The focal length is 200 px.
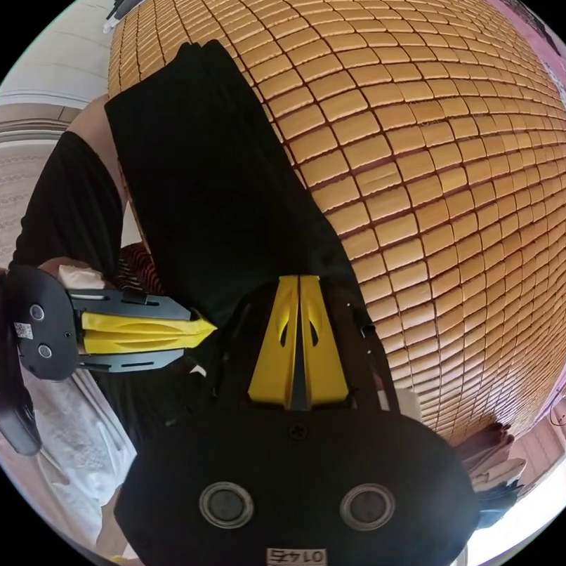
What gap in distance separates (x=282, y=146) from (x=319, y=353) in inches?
6.10

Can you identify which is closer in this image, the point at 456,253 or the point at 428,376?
the point at 456,253

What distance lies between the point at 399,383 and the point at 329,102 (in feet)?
1.033

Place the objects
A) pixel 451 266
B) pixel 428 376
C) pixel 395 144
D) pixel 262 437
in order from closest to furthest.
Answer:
1. pixel 262 437
2. pixel 395 144
3. pixel 451 266
4. pixel 428 376

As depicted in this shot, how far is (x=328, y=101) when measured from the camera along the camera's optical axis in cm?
12.0

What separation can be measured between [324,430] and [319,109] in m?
0.202

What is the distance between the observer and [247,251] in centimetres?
17.3

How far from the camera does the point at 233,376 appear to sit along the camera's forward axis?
0.216 ft

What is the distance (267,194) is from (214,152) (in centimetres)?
6.4

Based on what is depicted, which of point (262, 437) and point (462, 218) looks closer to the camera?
point (262, 437)

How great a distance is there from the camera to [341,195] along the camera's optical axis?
14.8 cm

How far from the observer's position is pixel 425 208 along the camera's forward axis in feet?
0.457

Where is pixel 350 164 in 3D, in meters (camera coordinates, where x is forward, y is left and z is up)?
(0.138, -0.054, 0.097)

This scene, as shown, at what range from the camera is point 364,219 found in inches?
5.98

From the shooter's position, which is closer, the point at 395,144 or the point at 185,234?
the point at 395,144

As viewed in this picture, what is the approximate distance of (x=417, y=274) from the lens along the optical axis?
0.161 m

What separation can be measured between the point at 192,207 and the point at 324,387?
0.178m

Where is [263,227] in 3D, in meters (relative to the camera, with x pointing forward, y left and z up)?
(0.164, 0.017, 0.047)

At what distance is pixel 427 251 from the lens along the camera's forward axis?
0.498 ft

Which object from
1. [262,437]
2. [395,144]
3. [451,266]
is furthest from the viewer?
[451,266]

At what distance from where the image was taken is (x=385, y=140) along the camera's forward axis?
0.410 ft

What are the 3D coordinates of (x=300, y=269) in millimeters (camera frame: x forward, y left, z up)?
(171, -15, 12)

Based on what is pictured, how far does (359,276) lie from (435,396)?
23.3cm
